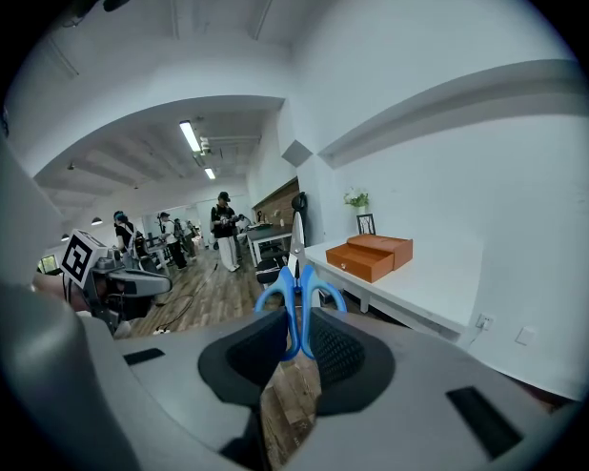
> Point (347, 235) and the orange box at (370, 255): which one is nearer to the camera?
orange box at (370, 255)
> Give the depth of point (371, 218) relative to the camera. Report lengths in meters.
0.99
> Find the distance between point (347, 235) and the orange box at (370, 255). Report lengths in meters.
0.85
